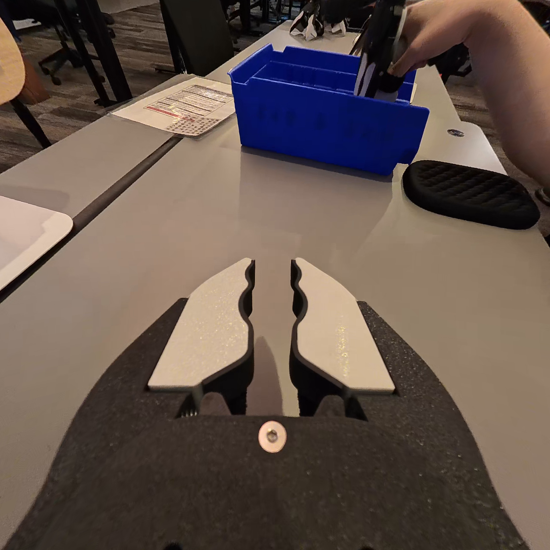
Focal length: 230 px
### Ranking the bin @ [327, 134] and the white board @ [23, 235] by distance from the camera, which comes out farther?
I'd go with the bin.

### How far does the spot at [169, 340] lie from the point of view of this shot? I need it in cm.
Close to 7.6 cm.

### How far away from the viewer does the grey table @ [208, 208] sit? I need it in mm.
Close to 312 mm.

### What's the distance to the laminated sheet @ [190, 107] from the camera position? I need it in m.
0.494 m from the camera.

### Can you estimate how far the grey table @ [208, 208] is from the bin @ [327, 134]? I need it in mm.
Looks like 217 mm.

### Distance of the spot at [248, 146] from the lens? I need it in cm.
Depth: 41.3 cm.

